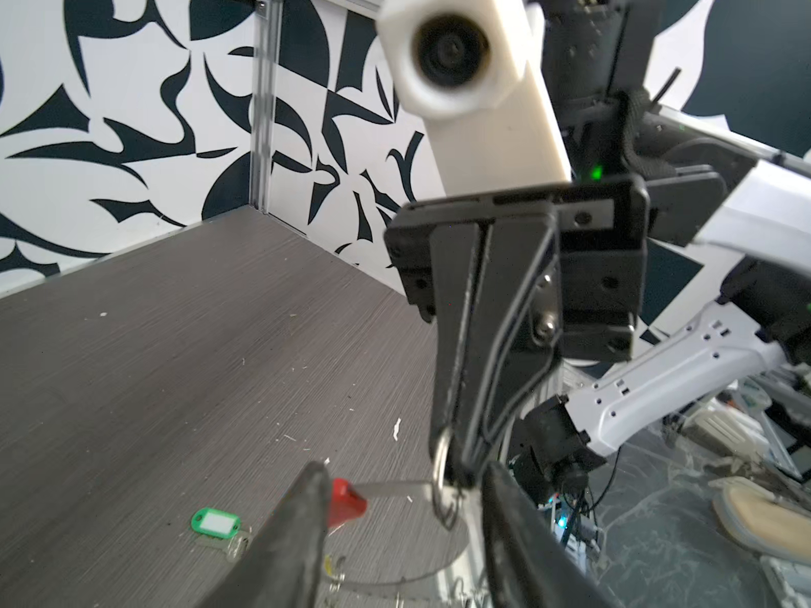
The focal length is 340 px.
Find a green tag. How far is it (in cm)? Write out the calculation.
Pixel: (216, 523)
Edge pixels: (192, 516), (238, 530)
Size in pixels = √((238 − 192)² + (530 − 516)²) = 48 px
Physical size ≈ 4.9 cm
Distance = focal length × physical size ÷ size in pixels = 340 × 4.9 ÷ 48 = 34.7 cm
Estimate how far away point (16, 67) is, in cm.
42.4
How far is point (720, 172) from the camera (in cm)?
19.5
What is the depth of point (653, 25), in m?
0.16
